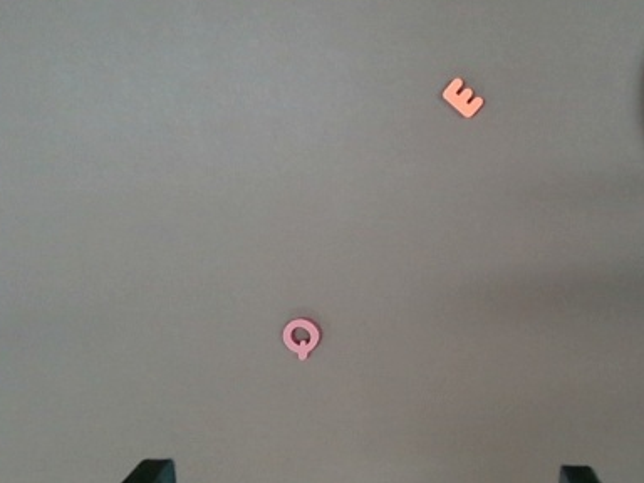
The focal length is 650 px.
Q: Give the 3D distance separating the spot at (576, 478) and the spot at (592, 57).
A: 48 cm or so.
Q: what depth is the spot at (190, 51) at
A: I'd estimate 58 cm.
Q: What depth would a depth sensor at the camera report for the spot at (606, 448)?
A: Somewhere near 58 cm.
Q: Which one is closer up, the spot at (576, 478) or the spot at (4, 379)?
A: The spot at (576, 478) is nearer the lens.
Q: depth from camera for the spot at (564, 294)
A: That's 56 cm.
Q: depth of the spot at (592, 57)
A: 53 cm from the camera.
